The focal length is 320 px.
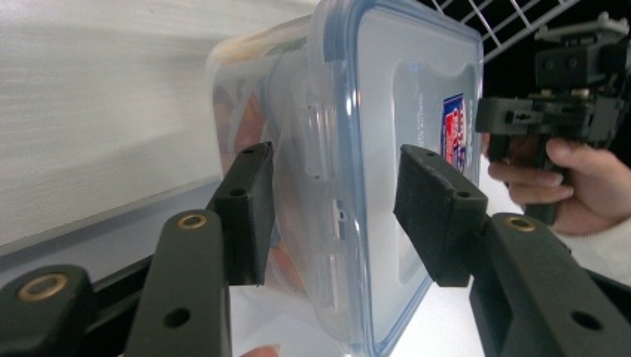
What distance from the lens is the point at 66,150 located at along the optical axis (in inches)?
4.48

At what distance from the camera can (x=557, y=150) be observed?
23.9 centimetres

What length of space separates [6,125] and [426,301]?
0.255m

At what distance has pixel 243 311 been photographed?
0.146m

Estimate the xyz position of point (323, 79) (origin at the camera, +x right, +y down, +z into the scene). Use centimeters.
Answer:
(0.2, -2.7, 8.9)

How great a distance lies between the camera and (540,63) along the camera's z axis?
0.887ft

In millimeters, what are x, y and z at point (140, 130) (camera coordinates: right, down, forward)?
(-74, -21, 136)

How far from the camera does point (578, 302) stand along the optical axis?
5.0 cm

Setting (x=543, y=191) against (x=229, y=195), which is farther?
(x=543, y=191)

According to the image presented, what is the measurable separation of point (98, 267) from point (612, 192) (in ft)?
1.148

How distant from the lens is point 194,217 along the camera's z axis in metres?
0.074

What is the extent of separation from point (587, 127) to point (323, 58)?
230mm

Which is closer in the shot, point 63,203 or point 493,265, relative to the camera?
point 493,265

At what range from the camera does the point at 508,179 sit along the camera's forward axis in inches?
10.95

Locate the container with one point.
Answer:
[415, 112]

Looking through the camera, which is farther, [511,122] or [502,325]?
[511,122]

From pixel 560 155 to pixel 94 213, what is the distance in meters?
0.292

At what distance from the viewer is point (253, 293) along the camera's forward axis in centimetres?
15.3
